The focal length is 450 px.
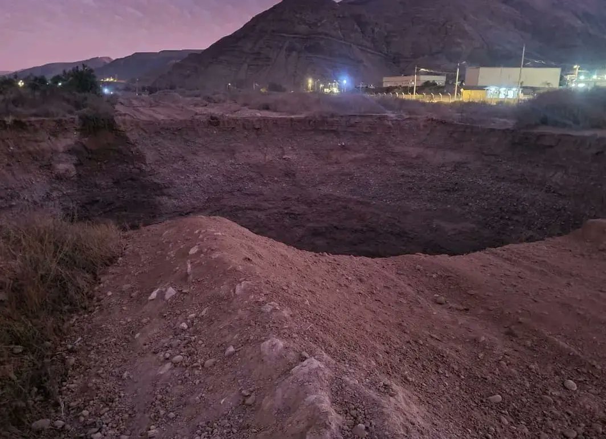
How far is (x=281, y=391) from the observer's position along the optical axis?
303cm

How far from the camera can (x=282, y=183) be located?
19.6 metres

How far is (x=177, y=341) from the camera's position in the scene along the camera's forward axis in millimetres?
3945

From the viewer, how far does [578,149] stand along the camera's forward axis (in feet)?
49.8

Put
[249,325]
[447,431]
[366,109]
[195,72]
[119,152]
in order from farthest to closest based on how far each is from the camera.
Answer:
[195,72] → [366,109] → [119,152] → [249,325] → [447,431]

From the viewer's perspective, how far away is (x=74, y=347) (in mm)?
4195

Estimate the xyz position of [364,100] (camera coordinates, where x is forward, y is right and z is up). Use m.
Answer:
(31.86, 4.37, 8.45)

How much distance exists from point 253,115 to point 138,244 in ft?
63.1

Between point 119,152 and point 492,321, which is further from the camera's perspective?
point 119,152

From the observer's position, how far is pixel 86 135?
18.7 m

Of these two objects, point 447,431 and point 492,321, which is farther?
point 492,321

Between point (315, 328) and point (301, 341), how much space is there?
1.12ft

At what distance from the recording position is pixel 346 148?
21703mm

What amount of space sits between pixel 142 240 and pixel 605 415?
18.9 ft

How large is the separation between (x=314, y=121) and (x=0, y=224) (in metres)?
17.5

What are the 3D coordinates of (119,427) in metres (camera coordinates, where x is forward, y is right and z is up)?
(3.29, -1.34, -1.52)

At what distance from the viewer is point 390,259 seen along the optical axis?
23.7ft

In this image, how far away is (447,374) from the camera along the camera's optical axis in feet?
12.9

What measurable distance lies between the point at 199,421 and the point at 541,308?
14.6ft

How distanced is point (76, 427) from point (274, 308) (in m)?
1.74

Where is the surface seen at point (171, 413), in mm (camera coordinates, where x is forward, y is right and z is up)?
(3258, -954, -1404)

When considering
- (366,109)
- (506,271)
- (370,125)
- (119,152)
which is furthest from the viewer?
(366,109)

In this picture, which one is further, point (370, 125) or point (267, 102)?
point (267, 102)
